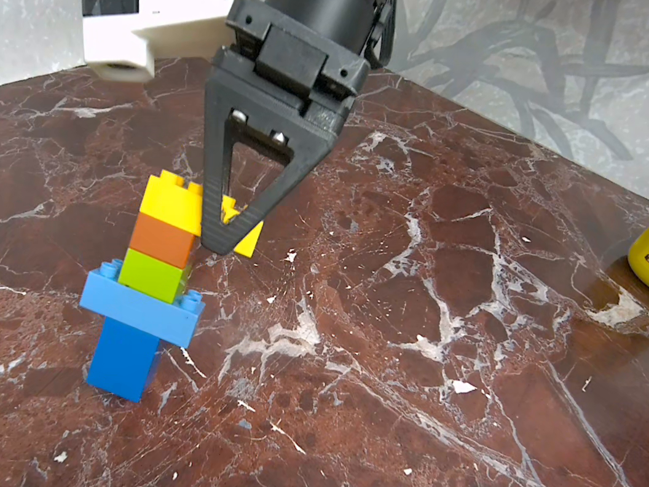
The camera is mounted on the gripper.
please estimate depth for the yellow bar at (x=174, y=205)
21 cm
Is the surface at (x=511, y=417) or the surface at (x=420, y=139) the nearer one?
the surface at (x=511, y=417)
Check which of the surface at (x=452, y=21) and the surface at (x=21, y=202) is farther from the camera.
the surface at (x=452, y=21)
